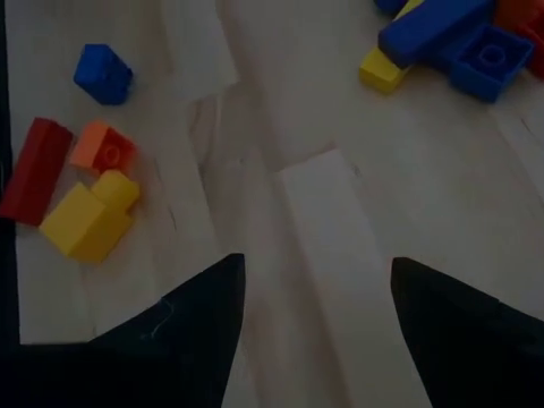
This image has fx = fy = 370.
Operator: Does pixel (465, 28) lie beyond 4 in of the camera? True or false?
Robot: True.
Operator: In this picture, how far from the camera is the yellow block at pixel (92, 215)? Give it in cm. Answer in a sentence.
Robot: Along the camera's viewing axis, the yellow block at pixel (92, 215) is 23.0 cm out.
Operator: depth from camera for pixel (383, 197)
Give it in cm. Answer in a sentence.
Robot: In this image, the depth of pixel (383, 197) is roughly 21.6 cm.
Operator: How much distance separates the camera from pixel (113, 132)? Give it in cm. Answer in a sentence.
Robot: The distance between the lens and pixel (113, 132) is 25.2 cm.
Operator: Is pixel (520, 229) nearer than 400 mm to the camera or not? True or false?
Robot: True.
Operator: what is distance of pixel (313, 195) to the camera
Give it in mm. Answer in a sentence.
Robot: The estimated depth of pixel (313, 195) from the camera is 227 mm.
